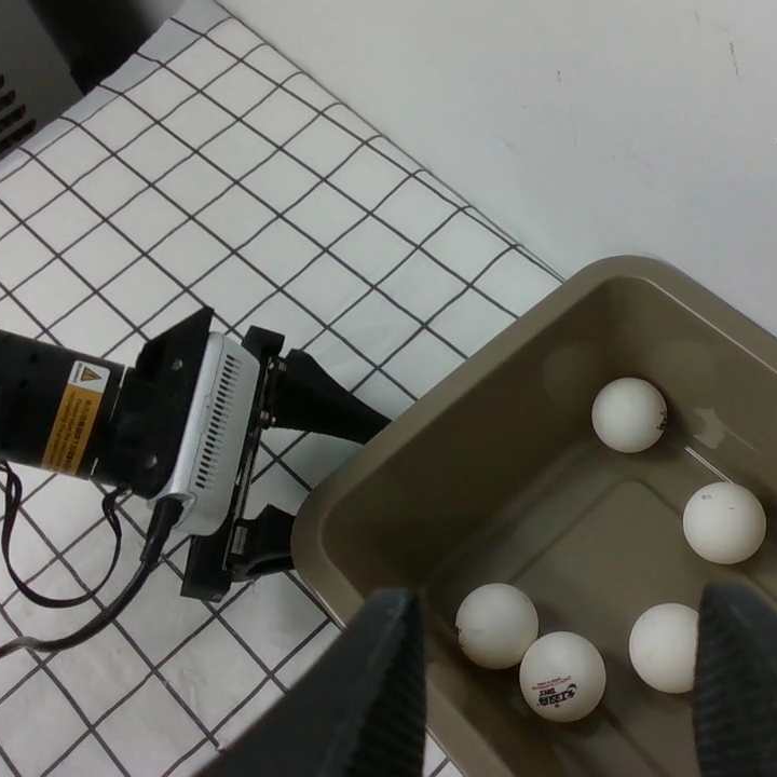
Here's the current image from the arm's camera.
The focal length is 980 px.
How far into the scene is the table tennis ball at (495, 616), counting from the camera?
around 45.7 cm
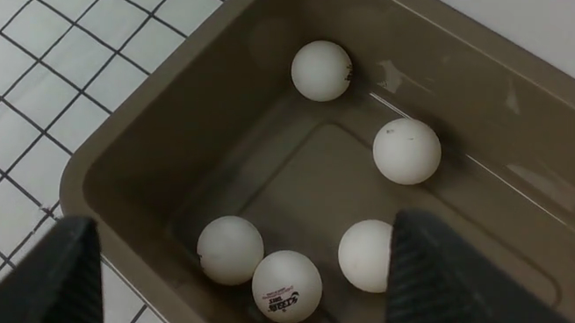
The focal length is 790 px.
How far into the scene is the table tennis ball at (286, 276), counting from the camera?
around 44.5 cm
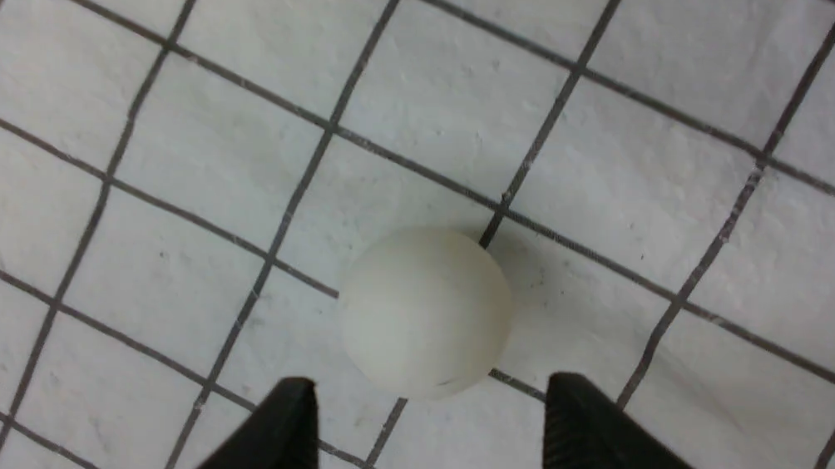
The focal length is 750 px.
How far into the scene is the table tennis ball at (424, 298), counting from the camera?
around 17.0 cm
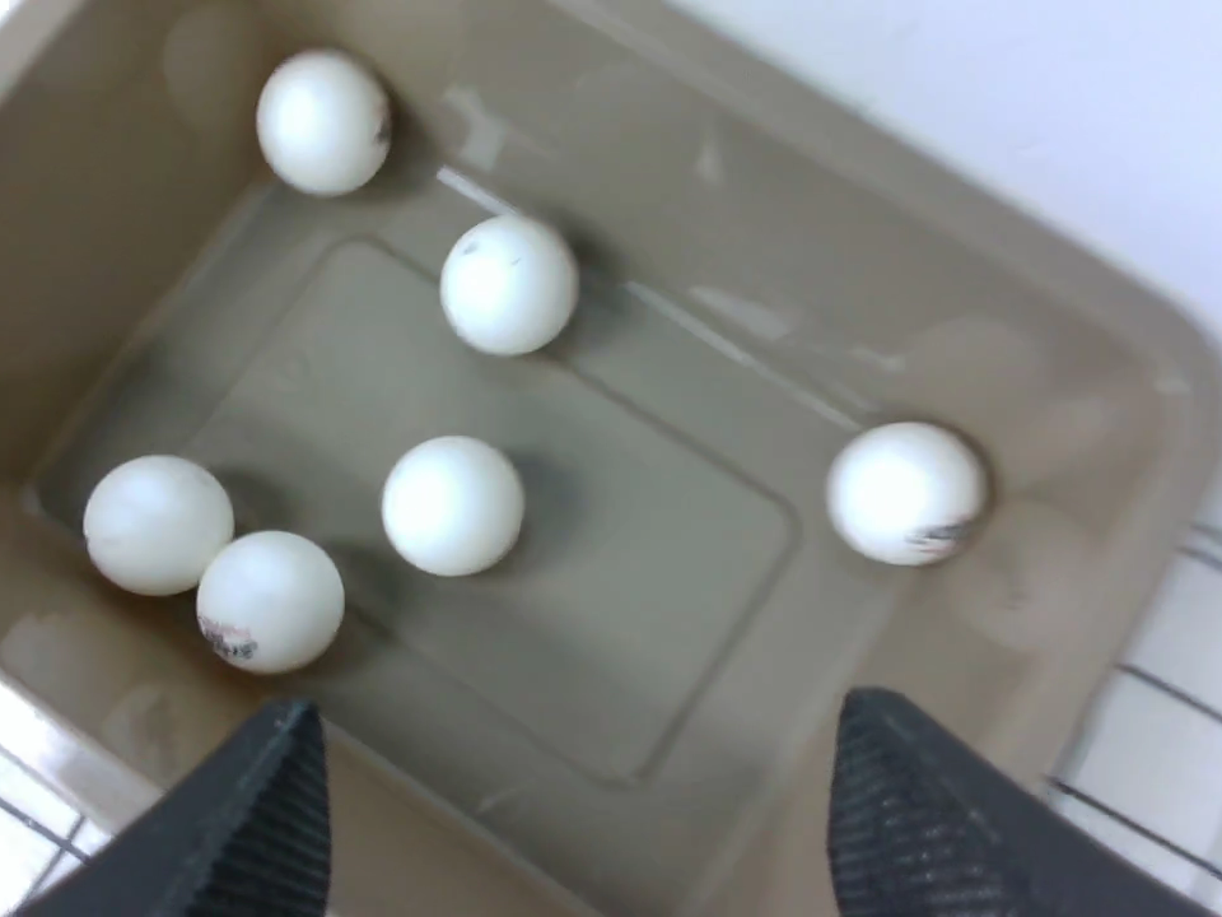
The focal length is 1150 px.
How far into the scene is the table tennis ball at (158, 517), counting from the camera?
around 28.0 cm
